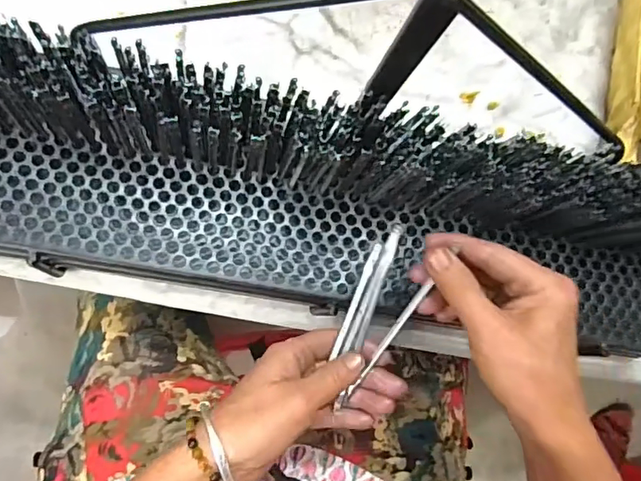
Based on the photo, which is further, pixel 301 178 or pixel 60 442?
pixel 60 442

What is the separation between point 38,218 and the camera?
0.33 metres

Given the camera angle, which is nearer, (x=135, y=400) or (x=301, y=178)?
(x=301, y=178)

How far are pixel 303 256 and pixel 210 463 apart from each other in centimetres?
15.4

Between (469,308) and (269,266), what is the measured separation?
139 mm

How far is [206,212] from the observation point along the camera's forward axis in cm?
35.5

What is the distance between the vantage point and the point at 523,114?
507 mm

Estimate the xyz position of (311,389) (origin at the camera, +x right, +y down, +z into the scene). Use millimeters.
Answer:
(-6, 92, 301)

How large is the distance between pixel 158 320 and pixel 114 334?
1.67 inches

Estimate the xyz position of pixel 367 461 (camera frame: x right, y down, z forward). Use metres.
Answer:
(0.044, 0.211, 0.464)

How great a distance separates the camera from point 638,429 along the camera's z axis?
3.901ft

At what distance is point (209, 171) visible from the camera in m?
0.36

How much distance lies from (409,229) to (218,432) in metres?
0.20

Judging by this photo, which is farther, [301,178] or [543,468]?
[301,178]

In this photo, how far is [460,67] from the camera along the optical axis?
1.623 ft

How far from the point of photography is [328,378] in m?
0.31

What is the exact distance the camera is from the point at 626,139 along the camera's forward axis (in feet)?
1.50

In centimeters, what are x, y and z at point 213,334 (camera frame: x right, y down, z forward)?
(-11.3, 9.9, 51.7)

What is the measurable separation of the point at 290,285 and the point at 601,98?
0.38m

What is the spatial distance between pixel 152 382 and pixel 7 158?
0.23m

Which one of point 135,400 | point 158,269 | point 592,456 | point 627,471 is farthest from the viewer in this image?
point 627,471

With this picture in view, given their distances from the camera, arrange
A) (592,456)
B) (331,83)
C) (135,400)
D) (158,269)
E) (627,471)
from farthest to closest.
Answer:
1. (627,471)
2. (331,83)
3. (135,400)
4. (158,269)
5. (592,456)

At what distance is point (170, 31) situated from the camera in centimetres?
45.4
